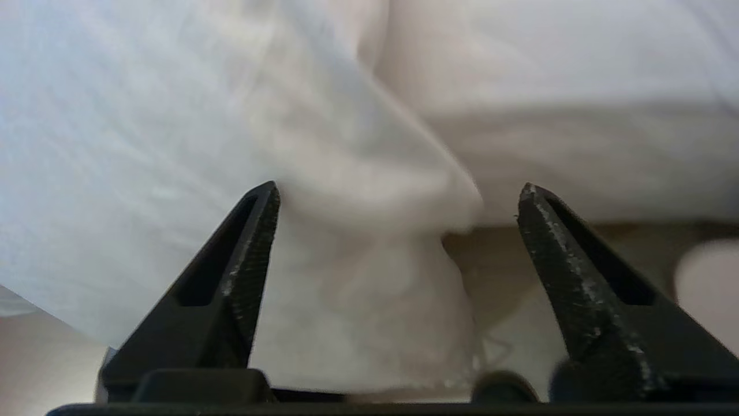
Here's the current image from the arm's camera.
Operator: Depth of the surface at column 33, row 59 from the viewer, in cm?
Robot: 17.6 cm
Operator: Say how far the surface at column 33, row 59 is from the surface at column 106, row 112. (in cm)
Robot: 4.5 cm
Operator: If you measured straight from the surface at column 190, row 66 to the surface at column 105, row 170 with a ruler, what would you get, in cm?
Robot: 6.8 cm
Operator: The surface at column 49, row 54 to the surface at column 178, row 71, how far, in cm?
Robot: 7.3 cm
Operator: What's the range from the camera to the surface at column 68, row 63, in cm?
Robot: 17.1 cm
